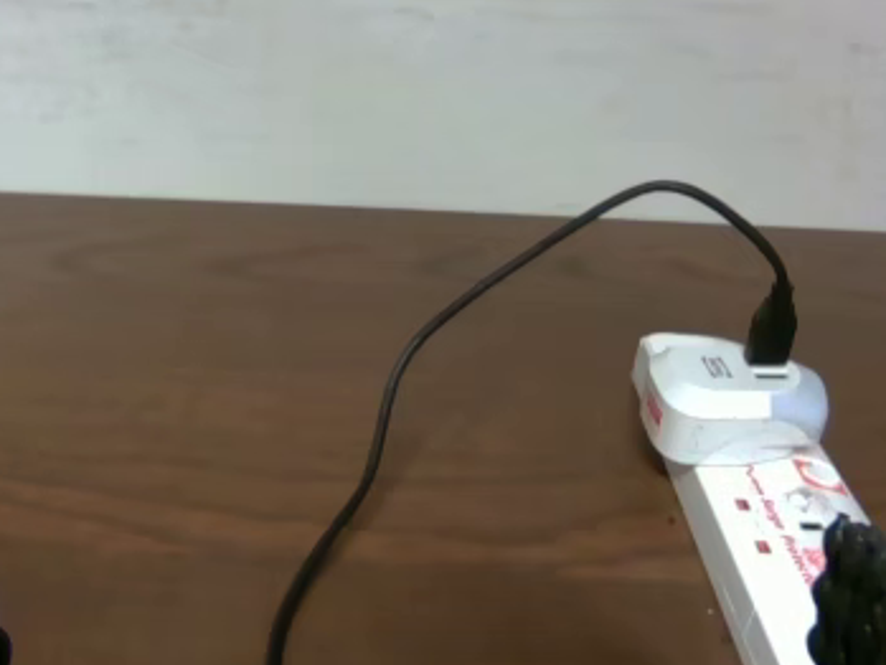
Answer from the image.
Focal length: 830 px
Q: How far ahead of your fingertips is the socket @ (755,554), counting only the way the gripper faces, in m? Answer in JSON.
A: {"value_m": 0.160}
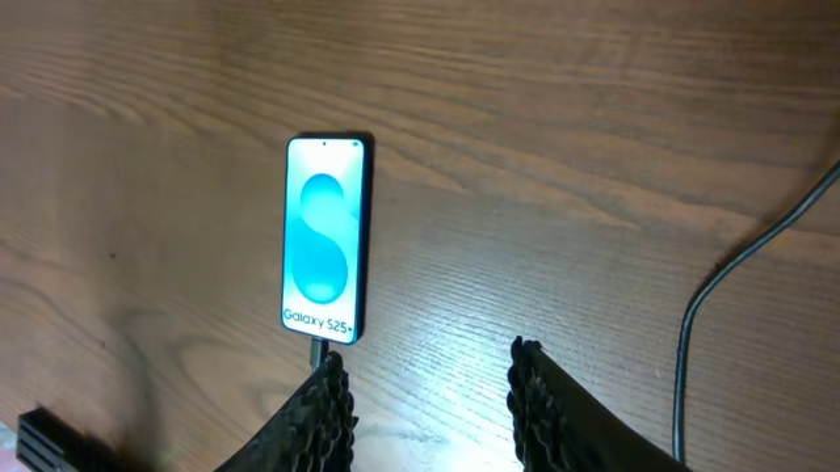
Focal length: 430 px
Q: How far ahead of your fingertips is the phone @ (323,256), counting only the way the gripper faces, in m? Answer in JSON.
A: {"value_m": 0.221}
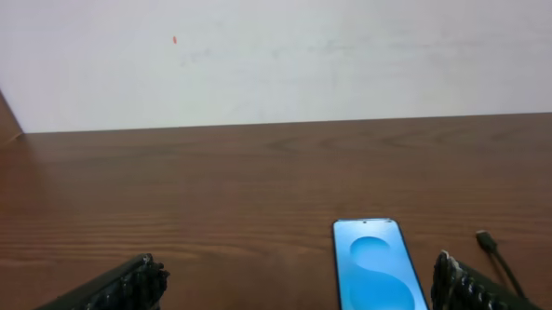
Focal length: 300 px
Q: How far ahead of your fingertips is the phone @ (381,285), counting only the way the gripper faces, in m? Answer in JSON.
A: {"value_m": 0.127}
